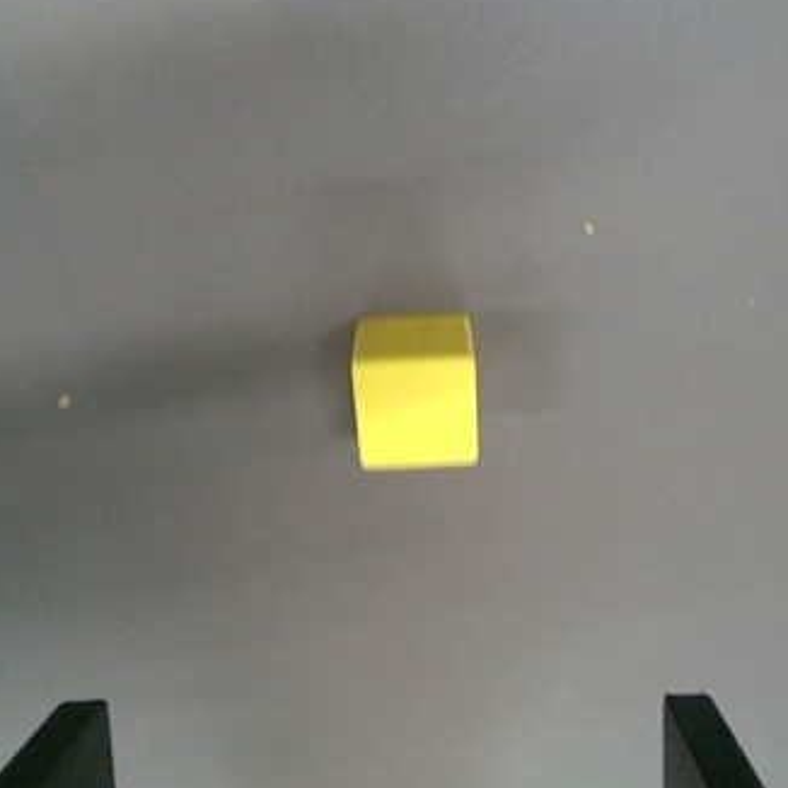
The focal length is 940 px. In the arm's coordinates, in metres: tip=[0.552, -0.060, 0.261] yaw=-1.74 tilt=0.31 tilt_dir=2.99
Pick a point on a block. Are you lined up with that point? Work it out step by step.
Block: pixel (414, 358)
Going straight down, the gripper lands at: (414, 259)
Offset right in the picture ≈ 0.001 m
Offset up in the picture ≈ -0.027 m
Picture right, in the arm's axes = (cos(yaw), sin(yaw)) = (cos(-1.74), sin(-1.74)) = (-0.168, -0.986)
Picture up, in the arm's axes = (-sin(yaw), cos(yaw)) = (0.986, -0.168)
Move = offset right × picture right + offset up × picture up = 0.001 × (-0.168, -0.986) + (-0.027) × (0.986, -0.168) = (-0.027, 0.004) m
Goal = tip + move = (0.552, -0.060) + (-0.027, 0.004) = (0.525, -0.056) m
Length of the move = √((-0.027)² + 0.004²) = 0.027 m
Lined up (within 0.02 m)? 0.027 ≥ 0.02, so no
